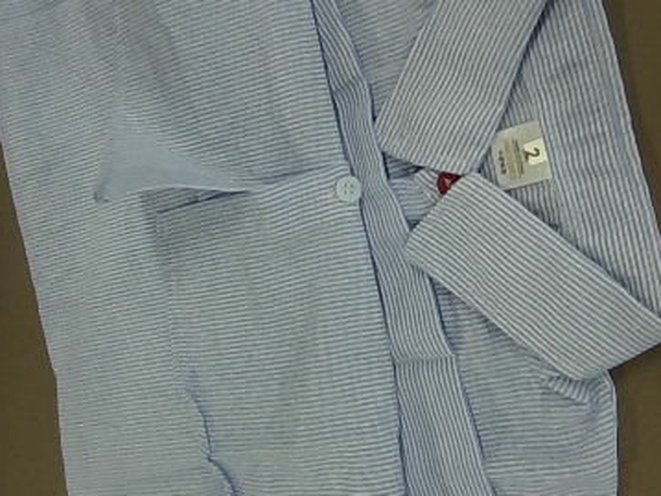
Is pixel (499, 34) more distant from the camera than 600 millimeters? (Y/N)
N
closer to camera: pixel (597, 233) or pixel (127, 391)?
pixel (597, 233)
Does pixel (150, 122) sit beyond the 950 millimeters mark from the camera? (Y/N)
N
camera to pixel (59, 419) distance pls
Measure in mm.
538
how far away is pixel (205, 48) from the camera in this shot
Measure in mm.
447
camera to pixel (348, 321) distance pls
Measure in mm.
409
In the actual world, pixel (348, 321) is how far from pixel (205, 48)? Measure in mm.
163
